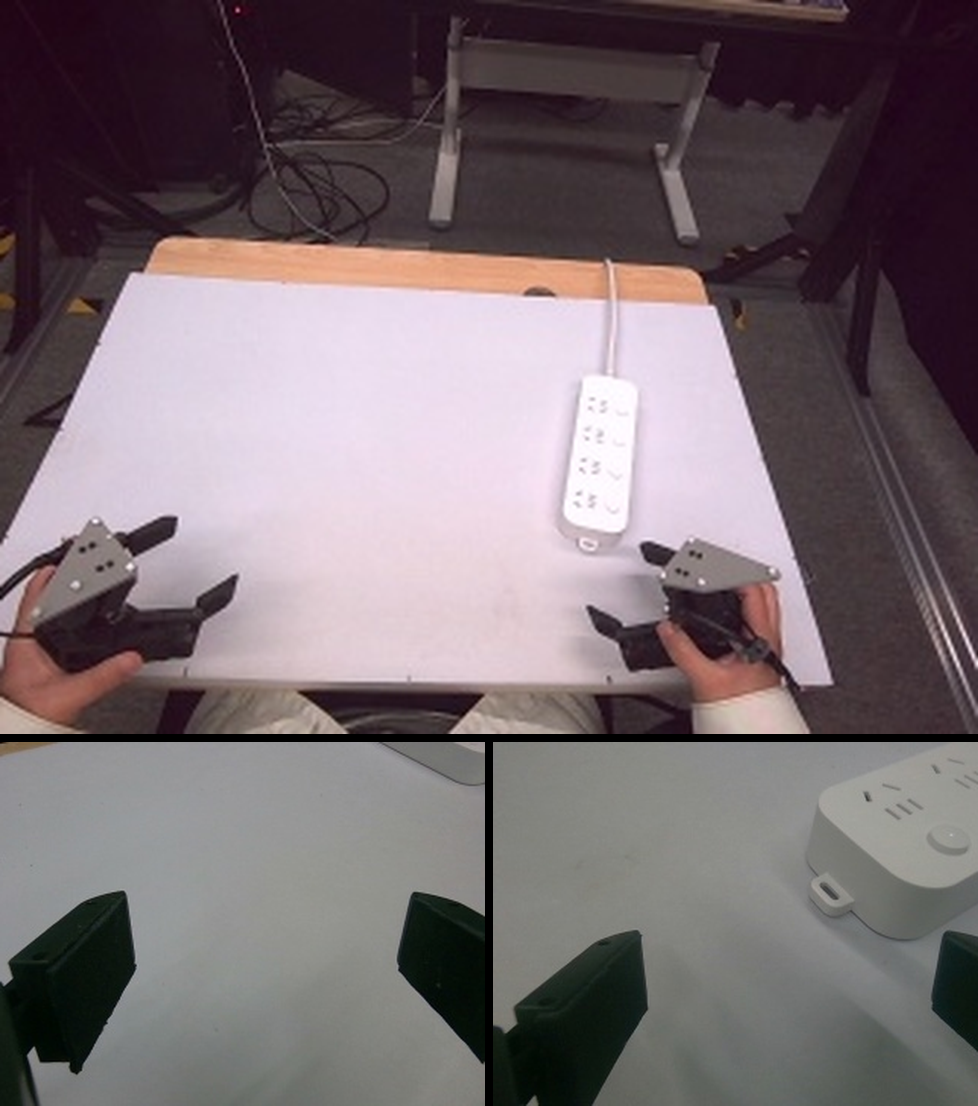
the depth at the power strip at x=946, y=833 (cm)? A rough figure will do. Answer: It's roughly 12 centimeters from the lens.
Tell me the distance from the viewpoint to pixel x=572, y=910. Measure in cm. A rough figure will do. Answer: It's roughly 14 centimeters from the lens.
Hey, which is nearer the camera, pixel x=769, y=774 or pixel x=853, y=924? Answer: Pixel x=853, y=924, it seems.
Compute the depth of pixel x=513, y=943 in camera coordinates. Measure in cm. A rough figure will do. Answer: 14 centimeters or so.
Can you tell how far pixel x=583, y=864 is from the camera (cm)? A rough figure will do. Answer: Looks like 16 centimeters.
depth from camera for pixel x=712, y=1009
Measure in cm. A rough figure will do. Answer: About 12 centimeters from the camera.
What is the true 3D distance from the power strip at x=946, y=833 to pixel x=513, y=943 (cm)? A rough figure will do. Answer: roughly 17 centimeters
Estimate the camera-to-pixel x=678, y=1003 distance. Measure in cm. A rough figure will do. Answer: Approximately 12 centimeters.
